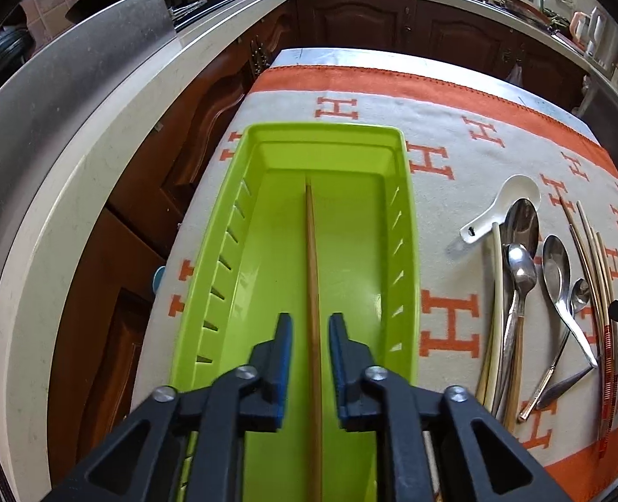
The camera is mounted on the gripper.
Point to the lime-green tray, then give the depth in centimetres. (408,221), 14.6 centimeters
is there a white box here no
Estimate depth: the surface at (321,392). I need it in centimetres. 14.5 centimeters
